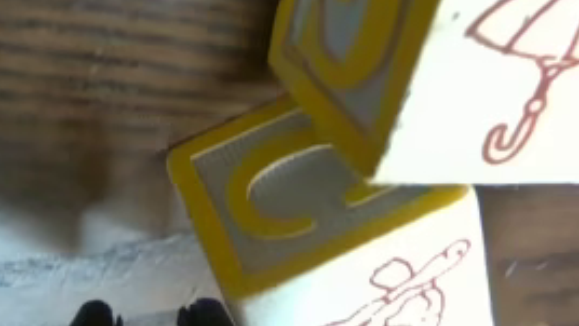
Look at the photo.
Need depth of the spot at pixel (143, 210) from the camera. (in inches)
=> 4.0 in
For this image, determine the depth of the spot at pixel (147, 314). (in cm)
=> 11.6 cm
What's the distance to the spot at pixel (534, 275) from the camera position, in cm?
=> 14.8 cm
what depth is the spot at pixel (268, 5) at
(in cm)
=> 9.1 cm
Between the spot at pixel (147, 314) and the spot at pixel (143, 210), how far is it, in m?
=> 0.022 m
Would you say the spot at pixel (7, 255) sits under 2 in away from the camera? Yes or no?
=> no
